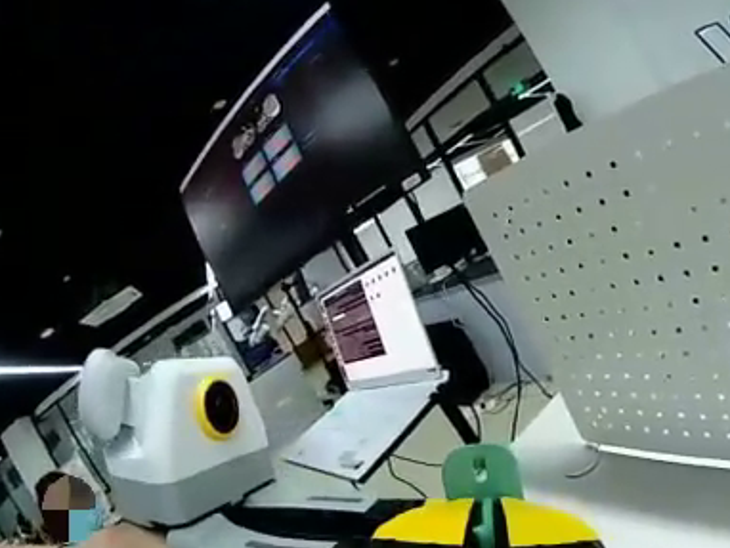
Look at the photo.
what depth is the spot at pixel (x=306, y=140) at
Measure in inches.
It's 25.6 in away.
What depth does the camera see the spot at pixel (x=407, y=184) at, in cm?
Estimated at 56.6 cm.
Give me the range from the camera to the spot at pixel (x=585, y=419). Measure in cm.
Looks like 42.4 cm.
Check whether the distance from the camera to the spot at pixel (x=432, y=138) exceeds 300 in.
No
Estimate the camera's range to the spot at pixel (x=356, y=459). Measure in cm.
Estimated at 60.3 cm.
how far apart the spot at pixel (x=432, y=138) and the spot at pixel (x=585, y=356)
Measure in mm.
Around 4571 mm, point to point.
